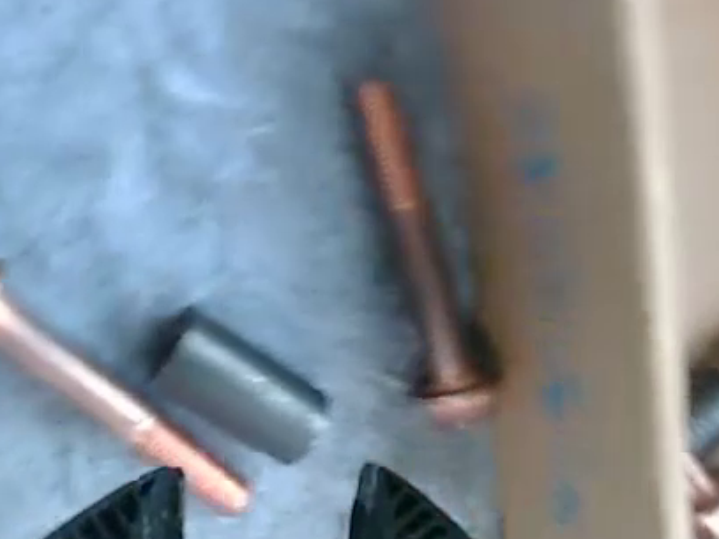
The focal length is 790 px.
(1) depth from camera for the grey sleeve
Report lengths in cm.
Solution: approx. 15cm
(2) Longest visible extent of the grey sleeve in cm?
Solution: approx. 3cm
